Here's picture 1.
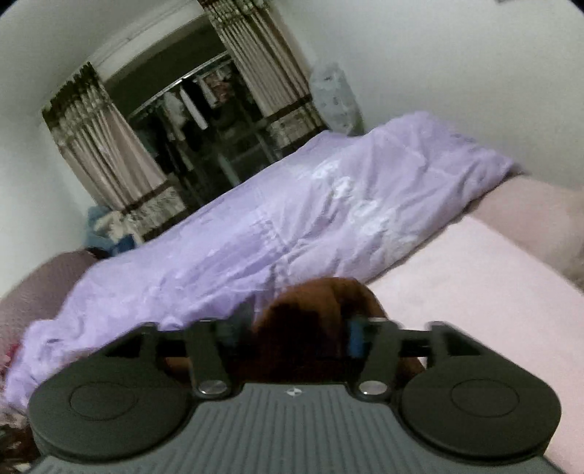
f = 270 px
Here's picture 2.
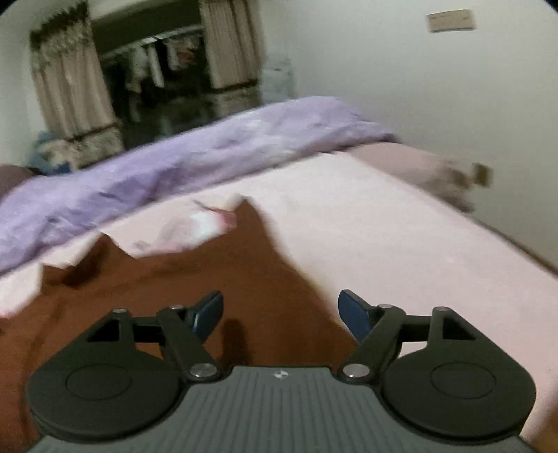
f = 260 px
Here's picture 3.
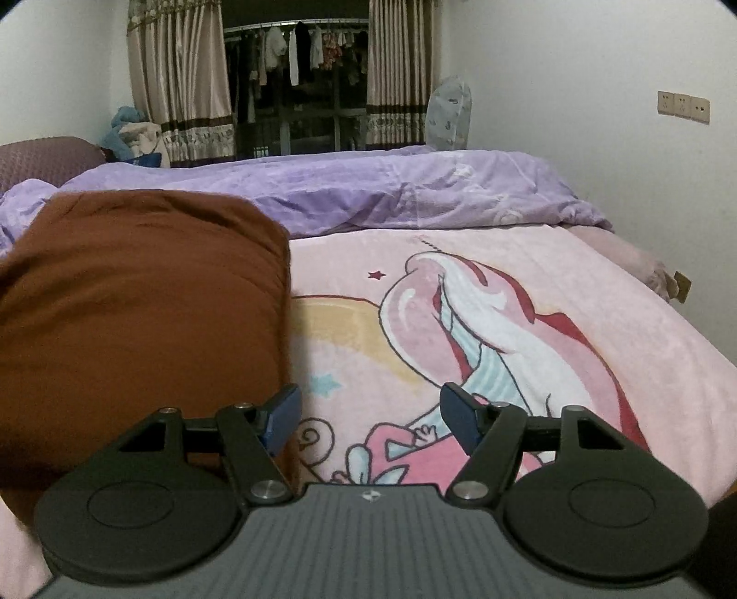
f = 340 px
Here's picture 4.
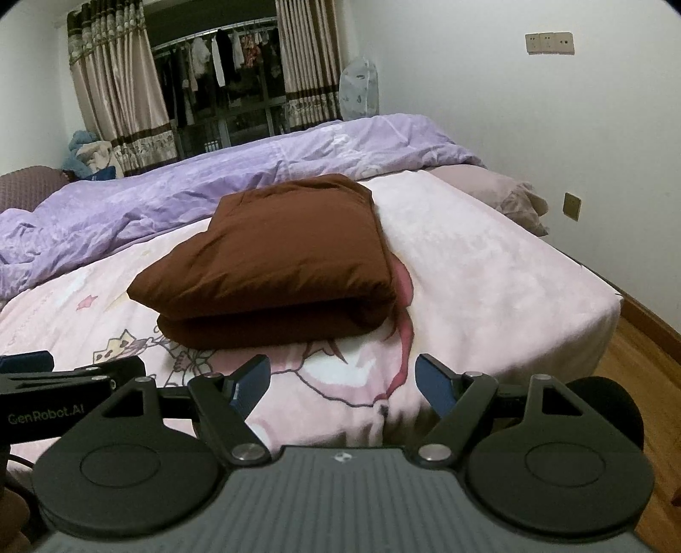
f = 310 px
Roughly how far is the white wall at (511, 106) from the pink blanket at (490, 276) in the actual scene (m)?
1.18m
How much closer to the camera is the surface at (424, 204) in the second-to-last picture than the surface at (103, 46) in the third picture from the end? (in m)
1.17m
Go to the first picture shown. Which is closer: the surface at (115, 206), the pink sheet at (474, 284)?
The pink sheet at (474, 284)
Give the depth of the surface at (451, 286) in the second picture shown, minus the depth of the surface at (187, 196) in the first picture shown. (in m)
-2.24m
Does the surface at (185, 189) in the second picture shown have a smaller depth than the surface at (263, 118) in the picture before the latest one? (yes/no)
Yes
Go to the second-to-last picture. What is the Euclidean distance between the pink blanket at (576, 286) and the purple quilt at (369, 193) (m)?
0.41m
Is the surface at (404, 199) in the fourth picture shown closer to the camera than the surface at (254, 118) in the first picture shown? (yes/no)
Yes
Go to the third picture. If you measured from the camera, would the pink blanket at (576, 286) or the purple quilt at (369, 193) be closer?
The pink blanket
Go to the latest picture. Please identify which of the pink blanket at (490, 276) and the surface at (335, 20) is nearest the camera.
The pink blanket at (490, 276)
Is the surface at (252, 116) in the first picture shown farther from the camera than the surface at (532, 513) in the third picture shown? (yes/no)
Yes
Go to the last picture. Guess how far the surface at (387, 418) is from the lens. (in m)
0.21m
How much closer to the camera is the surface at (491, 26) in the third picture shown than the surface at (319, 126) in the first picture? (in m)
0.78m
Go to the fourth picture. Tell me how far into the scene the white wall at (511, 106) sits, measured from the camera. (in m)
1.06m
